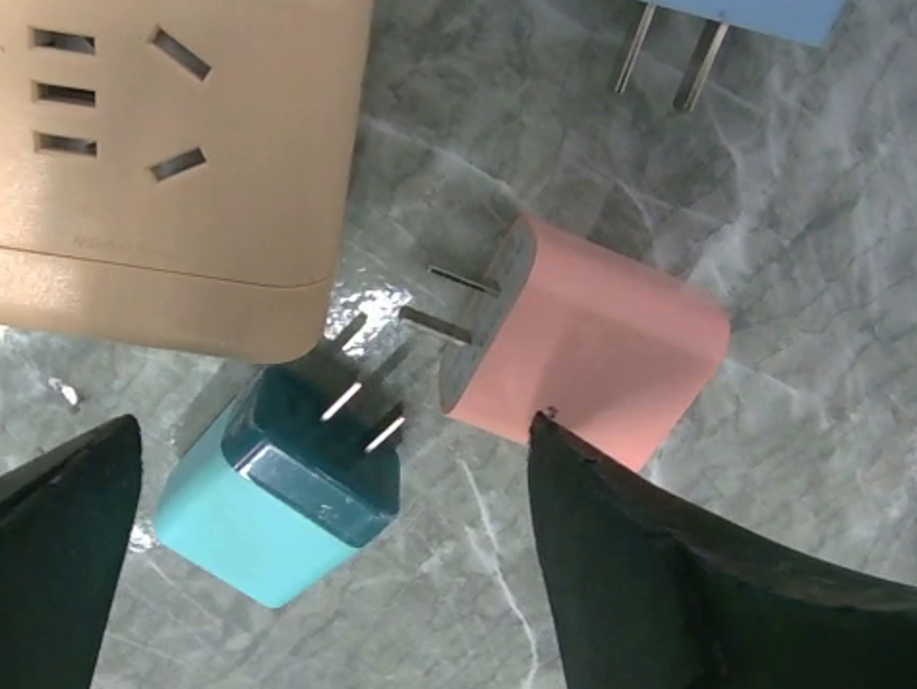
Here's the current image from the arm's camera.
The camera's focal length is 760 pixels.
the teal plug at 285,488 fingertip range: 0.020 m
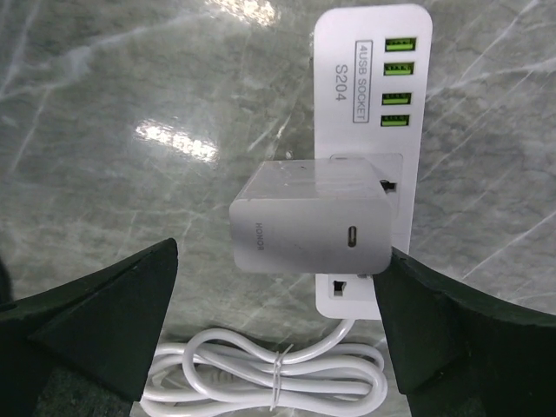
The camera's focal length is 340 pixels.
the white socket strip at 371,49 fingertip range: 0.095 m
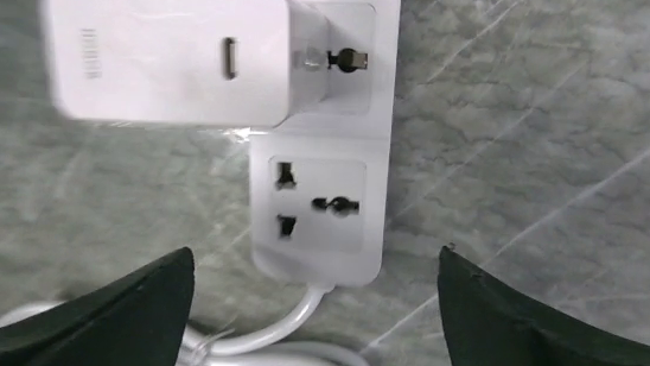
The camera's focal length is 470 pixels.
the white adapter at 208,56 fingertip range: 0.074 m
